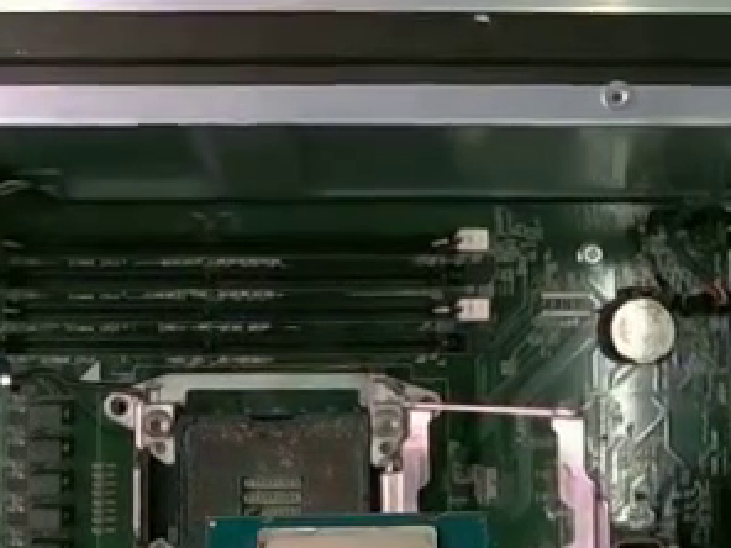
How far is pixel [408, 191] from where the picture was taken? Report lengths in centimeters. Its depth is about 29.9 centimeters.
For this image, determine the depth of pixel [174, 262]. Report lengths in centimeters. 30.0 centimeters, roughly.
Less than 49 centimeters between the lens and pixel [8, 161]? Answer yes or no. Yes
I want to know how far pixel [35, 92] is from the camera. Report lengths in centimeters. Pixel [35, 92] sits about 15.3 centimeters away.
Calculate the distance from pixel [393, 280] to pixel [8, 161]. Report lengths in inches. Around 4.7 inches.
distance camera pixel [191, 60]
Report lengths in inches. 6.1 inches.
